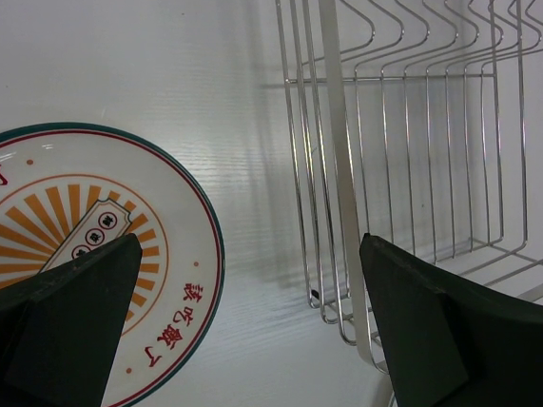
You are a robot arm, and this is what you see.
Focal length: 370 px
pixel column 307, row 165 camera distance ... 339 millimetres
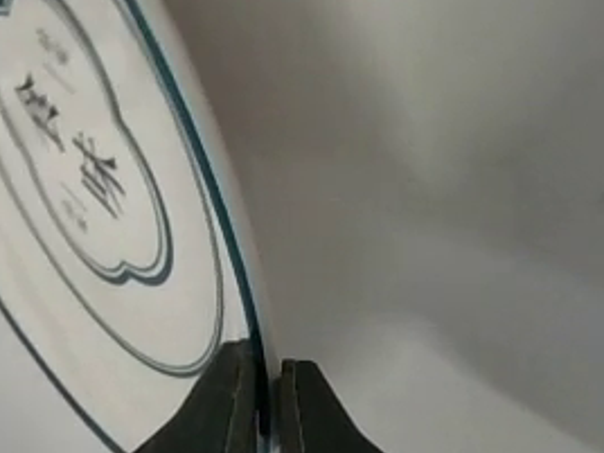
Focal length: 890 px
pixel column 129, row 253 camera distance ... 213 millimetres
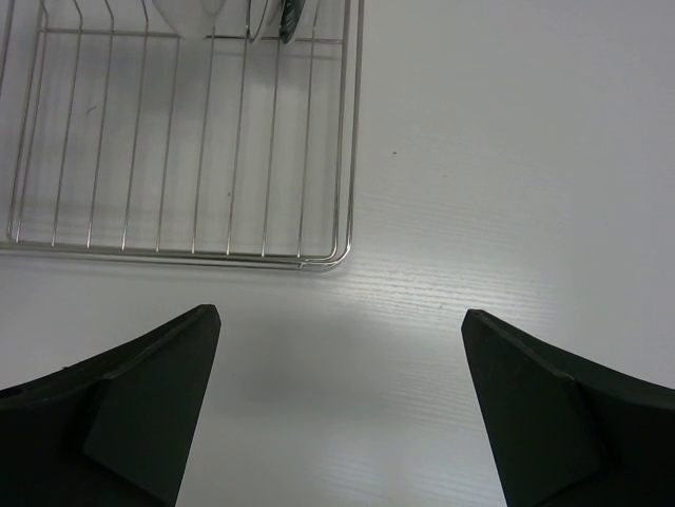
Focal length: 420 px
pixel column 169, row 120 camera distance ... 379 millimetres
